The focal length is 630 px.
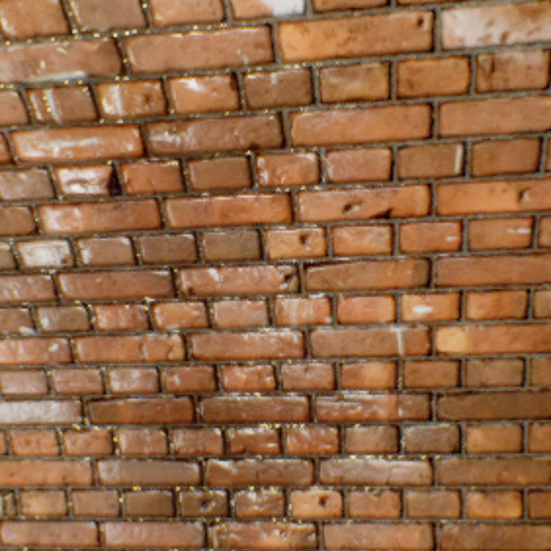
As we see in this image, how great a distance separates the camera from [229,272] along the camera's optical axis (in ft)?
5.05

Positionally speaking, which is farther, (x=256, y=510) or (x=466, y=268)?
(x=256, y=510)

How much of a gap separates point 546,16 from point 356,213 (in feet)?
1.81

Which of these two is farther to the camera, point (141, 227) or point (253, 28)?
point (141, 227)

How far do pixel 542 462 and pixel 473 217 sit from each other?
690 mm

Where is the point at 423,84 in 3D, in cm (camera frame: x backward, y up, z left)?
(-124, 39, -30)

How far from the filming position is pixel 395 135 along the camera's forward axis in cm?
132

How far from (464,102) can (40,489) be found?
154 centimetres

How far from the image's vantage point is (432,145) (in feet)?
4.33

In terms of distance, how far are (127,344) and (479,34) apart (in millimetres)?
1125

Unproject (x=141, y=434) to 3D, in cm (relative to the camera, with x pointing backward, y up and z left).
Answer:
(-175, -43, 36)

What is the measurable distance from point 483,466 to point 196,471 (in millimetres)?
772

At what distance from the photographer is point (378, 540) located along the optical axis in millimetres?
1710

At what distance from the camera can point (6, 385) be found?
176 centimetres

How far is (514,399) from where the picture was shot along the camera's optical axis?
157 centimetres

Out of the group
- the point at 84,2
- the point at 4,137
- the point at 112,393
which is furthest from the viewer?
the point at 112,393

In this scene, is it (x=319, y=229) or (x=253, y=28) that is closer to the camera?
(x=253, y=28)

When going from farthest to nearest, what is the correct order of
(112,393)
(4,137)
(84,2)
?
(112,393) > (4,137) > (84,2)

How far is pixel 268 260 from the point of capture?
151 cm

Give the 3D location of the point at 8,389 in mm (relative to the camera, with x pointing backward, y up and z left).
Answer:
(-1765, -312, 731)

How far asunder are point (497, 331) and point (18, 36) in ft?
4.11

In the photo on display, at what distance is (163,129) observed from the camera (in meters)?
1.36

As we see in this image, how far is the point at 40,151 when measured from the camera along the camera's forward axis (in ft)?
4.68
